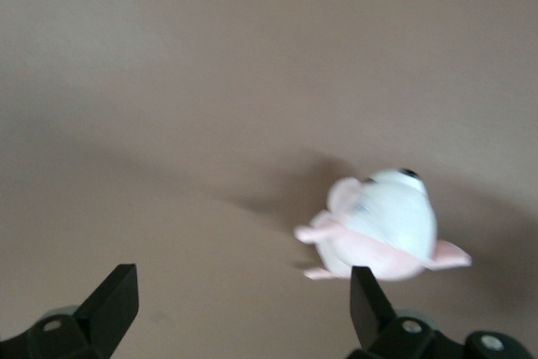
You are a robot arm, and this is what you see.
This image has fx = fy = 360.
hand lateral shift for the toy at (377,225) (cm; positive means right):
10.9
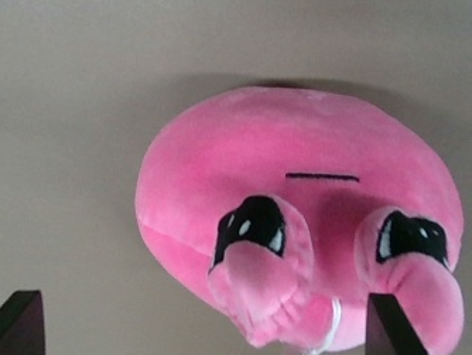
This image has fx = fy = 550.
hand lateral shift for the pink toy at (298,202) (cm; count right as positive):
3.8
